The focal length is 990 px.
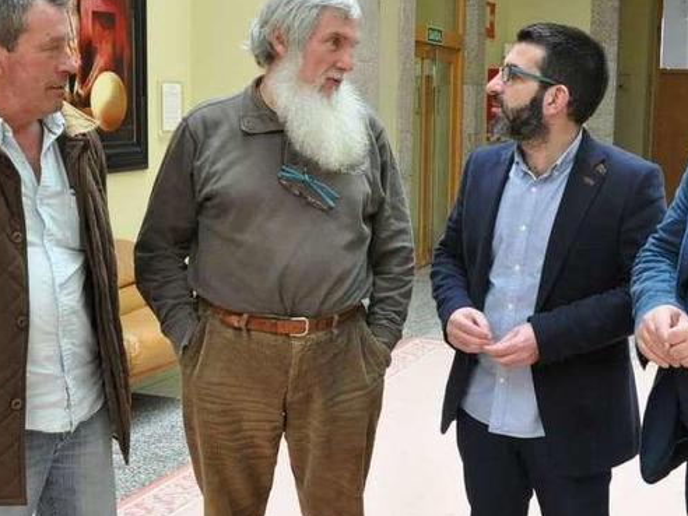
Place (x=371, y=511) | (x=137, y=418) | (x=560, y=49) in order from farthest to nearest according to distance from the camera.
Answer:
1. (x=137, y=418)
2. (x=371, y=511)
3. (x=560, y=49)

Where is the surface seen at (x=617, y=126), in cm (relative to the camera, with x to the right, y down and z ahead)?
(361, -174, 1300)

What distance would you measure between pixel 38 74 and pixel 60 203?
28 cm

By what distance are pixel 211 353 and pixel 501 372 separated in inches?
26.3

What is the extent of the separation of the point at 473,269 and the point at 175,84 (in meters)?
4.27

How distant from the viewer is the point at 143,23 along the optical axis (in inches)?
232

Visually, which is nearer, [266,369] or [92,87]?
[266,369]

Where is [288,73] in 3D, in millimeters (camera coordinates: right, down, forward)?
(-127, -425, 2288)

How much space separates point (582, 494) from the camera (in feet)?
7.28

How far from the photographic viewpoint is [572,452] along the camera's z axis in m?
2.19

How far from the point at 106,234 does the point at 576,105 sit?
3.55 feet

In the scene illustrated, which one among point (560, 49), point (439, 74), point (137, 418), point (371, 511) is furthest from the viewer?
point (439, 74)

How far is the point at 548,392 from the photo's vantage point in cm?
221

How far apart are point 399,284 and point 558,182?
0.48m

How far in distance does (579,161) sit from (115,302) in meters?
1.07

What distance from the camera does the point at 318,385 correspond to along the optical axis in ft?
7.53

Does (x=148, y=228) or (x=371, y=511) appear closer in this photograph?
(x=148, y=228)

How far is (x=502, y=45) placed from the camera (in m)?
10.3

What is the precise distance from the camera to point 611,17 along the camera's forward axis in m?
10.0

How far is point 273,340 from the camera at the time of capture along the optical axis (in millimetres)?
2248

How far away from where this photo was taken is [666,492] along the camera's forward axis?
3.90 m

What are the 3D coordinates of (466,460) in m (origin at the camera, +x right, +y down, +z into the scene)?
(0.29, 0.49, 2.38)

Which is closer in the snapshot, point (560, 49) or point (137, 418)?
point (560, 49)
